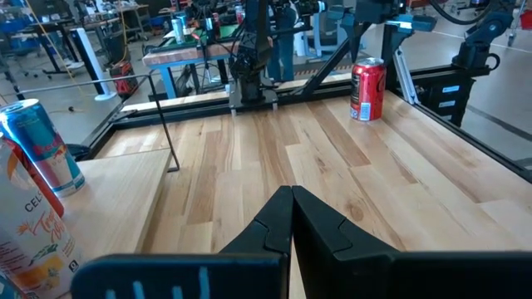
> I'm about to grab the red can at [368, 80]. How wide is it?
approximately 6.3 cm
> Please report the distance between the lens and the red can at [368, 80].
approximately 52.6 cm
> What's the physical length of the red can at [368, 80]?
approximately 12.6 cm
